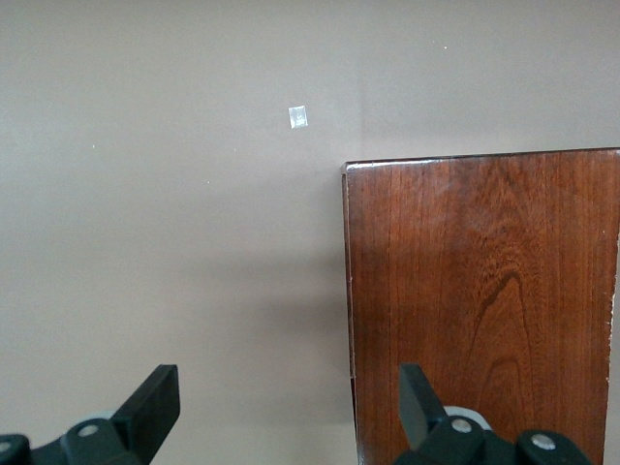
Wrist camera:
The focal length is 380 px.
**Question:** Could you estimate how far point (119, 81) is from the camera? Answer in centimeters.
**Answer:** 54.7 centimeters

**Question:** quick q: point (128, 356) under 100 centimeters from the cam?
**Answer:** Yes

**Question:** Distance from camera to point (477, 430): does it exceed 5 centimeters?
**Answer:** Yes

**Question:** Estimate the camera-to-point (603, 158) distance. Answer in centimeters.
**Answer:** 34.1 centimeters

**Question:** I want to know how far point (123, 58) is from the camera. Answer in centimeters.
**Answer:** 54.2 centimeters

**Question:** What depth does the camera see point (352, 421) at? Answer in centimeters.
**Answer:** 61.5 centimeters

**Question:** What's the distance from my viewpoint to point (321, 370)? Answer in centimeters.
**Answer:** 60.5 centimeters

